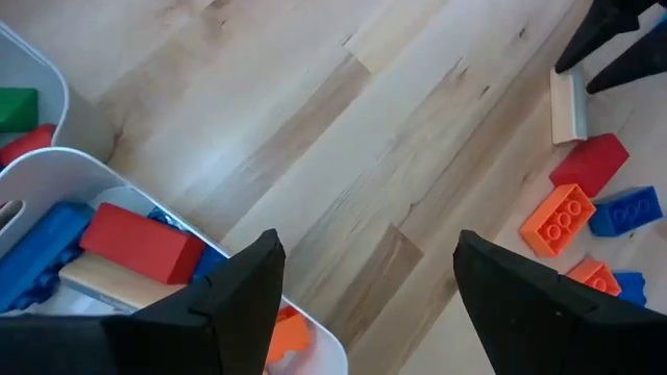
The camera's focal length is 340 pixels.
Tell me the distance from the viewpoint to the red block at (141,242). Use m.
0.193 metres.
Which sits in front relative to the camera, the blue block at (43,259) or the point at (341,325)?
The blue block at (43,259).
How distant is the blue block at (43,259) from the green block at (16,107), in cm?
9.6 centimetres.
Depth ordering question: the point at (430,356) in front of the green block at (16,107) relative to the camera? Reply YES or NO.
NO.
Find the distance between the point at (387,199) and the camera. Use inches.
11.1 inches.
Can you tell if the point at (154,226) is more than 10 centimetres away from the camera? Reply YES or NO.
YES.
